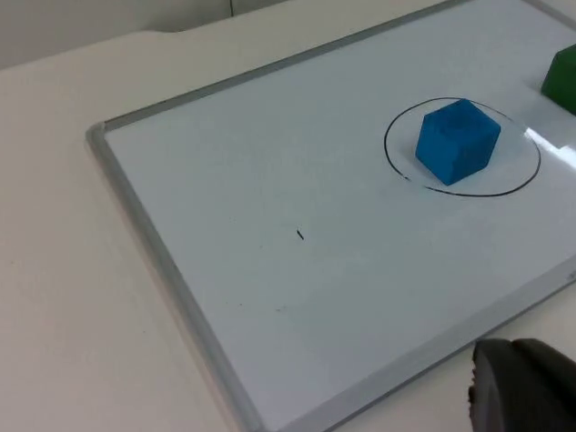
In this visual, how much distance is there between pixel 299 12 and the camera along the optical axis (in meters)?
0.746

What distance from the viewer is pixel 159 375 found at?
0.403m

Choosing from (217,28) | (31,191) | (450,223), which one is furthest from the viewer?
(217,28)

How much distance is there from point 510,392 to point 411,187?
43.7 centimetres

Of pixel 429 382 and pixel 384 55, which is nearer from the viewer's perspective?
pixel 429 382

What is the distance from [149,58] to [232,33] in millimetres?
110

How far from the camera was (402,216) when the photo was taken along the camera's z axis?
0.496 meters

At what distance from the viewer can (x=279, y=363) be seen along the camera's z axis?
0.406 m

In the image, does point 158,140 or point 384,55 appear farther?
point 384,55

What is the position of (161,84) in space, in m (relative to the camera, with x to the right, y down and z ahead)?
(-0.145, -0.151, 0.646)

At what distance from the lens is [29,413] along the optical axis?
387 millimetres

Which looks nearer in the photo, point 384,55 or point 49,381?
point 49,381

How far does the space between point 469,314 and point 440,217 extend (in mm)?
99

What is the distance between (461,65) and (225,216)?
34.3cm

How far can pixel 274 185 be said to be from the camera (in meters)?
0.527

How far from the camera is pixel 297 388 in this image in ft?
1.289

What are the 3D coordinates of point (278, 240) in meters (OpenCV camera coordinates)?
(-0.008, 0.021, 0.482)

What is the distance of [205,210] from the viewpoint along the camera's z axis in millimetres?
509

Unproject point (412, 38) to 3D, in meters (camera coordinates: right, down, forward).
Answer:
(0.152, -0.216, 0.689)

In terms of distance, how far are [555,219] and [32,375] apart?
1.440 ft

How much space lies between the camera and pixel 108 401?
0.392 meters

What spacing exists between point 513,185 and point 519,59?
0.698ft

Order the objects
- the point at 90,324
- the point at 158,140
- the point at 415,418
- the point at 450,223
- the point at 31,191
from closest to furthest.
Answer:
the point at 415,418 < the point at 90,324 < the point at 450,223 < the point at 31,191 < the point at 158,140
